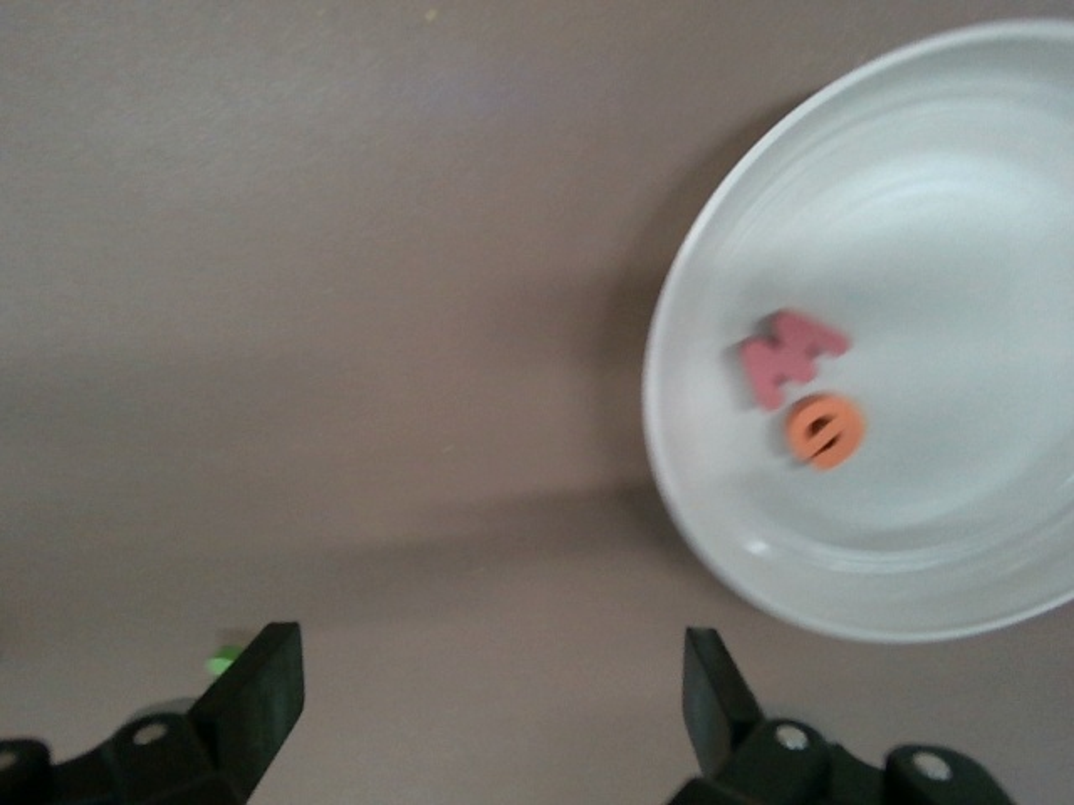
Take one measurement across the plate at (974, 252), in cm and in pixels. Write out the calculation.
Real size ≈ 18.8 cm
Opposite edges: (858, 69), (858, 639)
Size in the image = 639 - 69 = 570 px
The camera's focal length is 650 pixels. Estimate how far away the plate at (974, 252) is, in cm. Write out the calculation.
Distance from the camera = focal length · real size / size in the image = 650 · 18.8 / 570 = 21.4 cm
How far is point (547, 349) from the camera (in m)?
0.229
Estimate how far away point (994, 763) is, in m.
0.284
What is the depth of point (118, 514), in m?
0.251
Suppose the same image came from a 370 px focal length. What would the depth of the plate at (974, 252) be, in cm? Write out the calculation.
Distance from the camera = focal length · real size / size in the image = 370 · 18.8 / 570 = 12.2 cm
